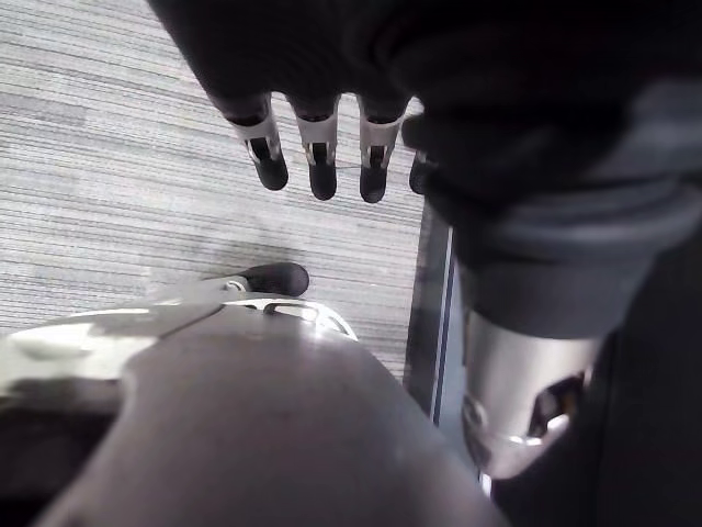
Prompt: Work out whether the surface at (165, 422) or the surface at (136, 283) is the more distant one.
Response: The surface at (136, 283).

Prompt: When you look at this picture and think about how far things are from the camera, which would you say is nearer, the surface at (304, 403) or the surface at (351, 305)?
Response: The surface at (304, 403).

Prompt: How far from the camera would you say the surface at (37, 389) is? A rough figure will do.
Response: 13 cm.

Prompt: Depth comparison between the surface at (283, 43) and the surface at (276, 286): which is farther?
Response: The surface at (276, 286).

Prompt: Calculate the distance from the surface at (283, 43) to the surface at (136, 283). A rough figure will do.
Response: 60 cm.

